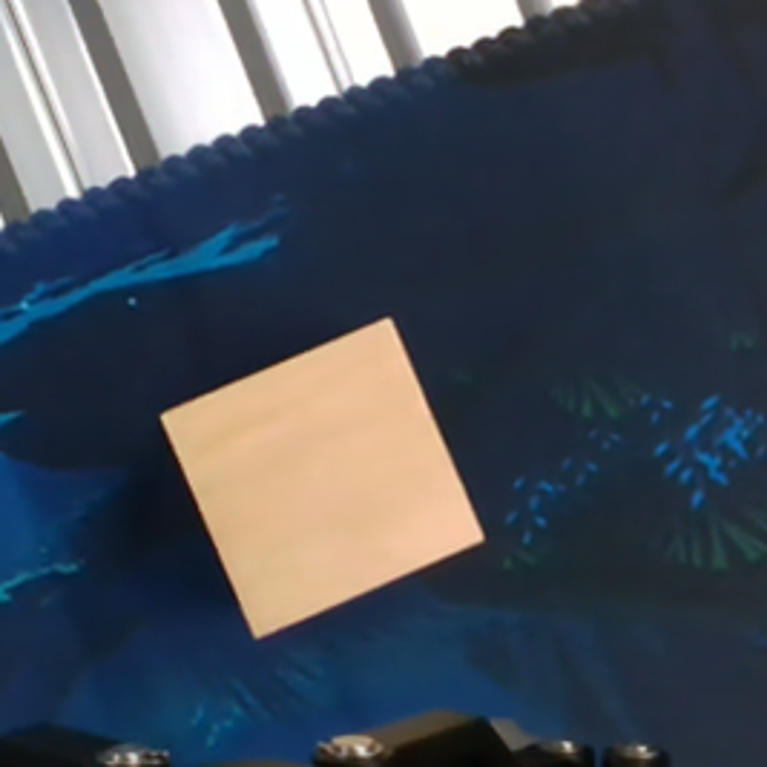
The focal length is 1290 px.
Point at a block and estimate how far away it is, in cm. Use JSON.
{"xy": [331, 498], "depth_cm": 31.1}
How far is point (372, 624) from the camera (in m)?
0.37
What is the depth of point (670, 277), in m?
0.38
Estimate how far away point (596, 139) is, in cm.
37.6
